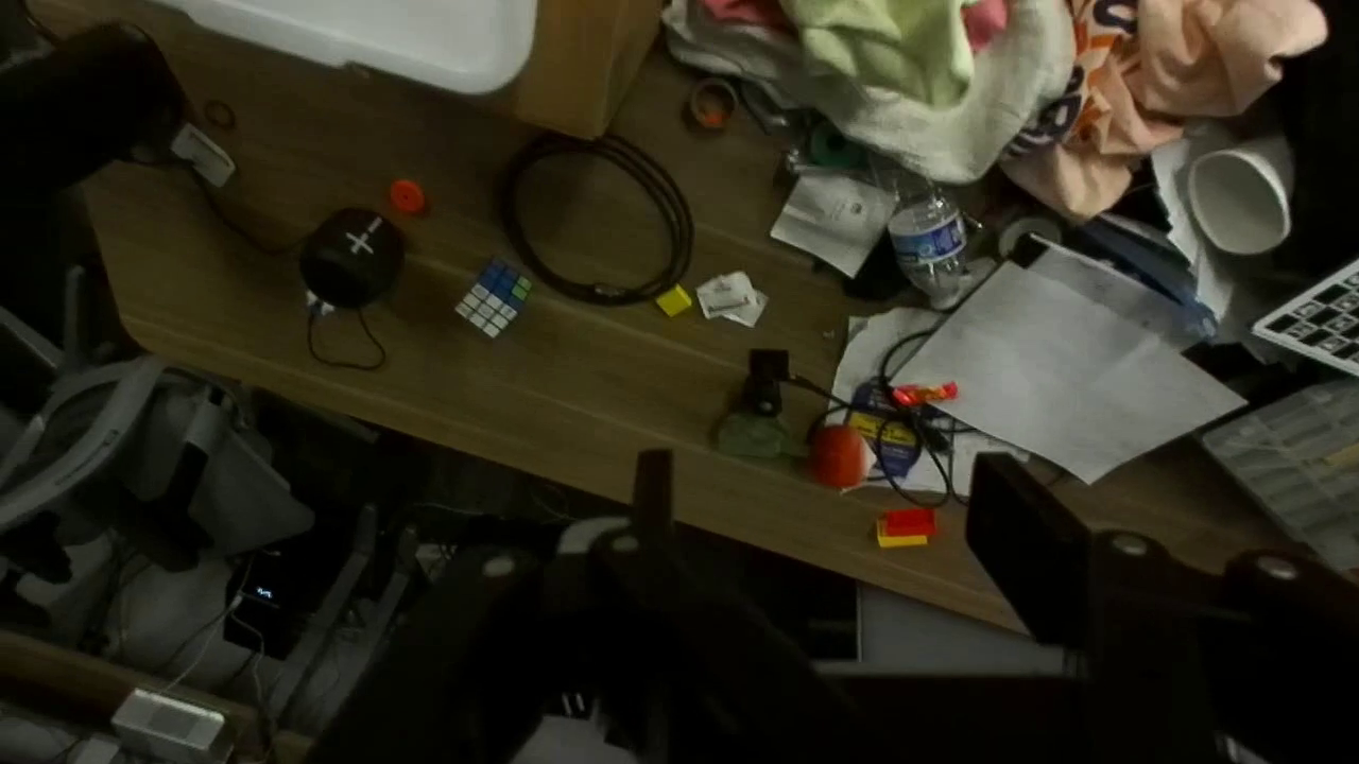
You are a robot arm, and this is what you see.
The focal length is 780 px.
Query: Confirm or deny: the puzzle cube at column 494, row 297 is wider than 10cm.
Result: no
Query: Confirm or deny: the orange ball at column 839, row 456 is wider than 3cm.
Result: yes
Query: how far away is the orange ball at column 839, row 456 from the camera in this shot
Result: 38.2in
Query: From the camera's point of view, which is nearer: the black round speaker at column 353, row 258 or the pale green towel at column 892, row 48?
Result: the pale green towel
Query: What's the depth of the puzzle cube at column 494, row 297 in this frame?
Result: 34.9in
